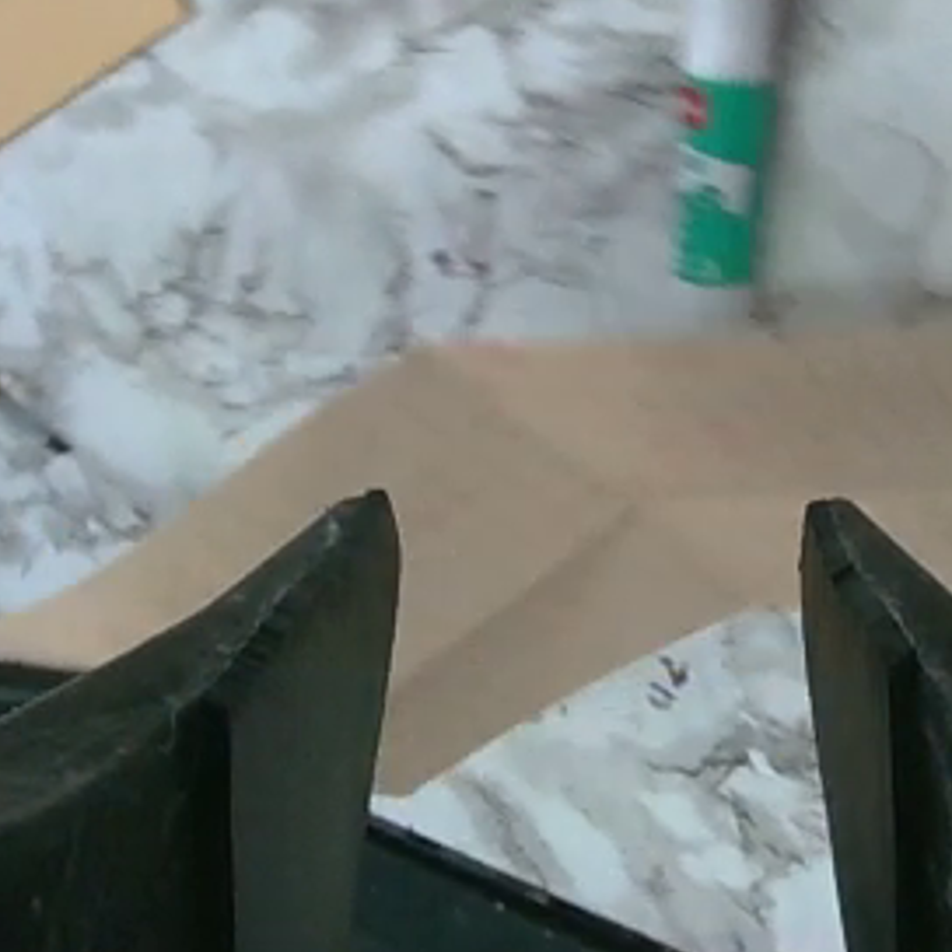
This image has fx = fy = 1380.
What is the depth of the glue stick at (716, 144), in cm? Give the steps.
Real span ≈ 2.0 cm
Edges: (680, 142), (768, 147)
Apparent span = √((768 − 680)² + (147 − 142)²) = 88 px
Distance = focal length × real span ÷ apparent span = 1380 × 2.0 ÷ 88 = 31.4 cm
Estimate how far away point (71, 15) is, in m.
0.527
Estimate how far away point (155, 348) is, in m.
0.546
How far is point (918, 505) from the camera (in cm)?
30.1
